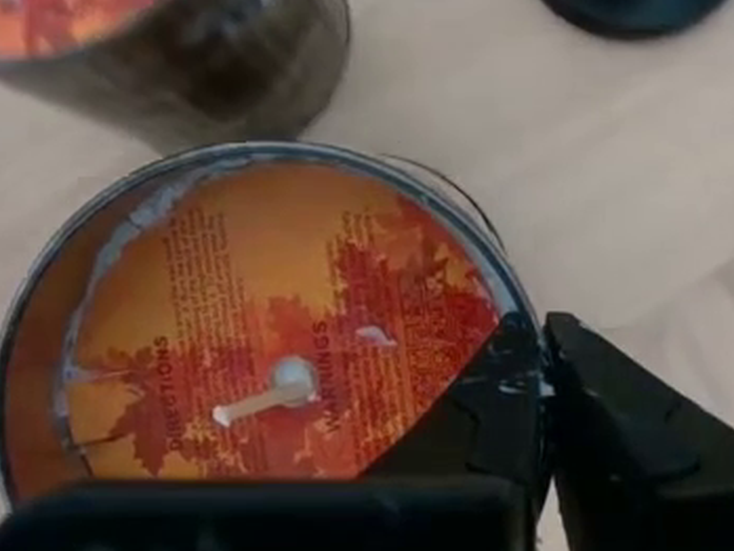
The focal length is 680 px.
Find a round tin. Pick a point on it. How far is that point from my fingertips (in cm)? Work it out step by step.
Where the fingertips would meet: pixel (534, 340), depth ≈ 10.9 cm
Round tin: pixel (276, 284), depth ≈ 11.9 cm
Forward = object depth - fingertip depth = 11.9 - 10.9 = 1.0 cm
Right of the fingertips ≈ -4.4 cm
Down from the fingertips ≈ -0.8 cm
Total distance = √(forward² + right² + down²) = √(1.0² + (-4.4)² + (-0.8)²) = 4.6 cm
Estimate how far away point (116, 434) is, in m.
0.119
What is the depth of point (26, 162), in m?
0.201
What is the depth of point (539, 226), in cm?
19.3
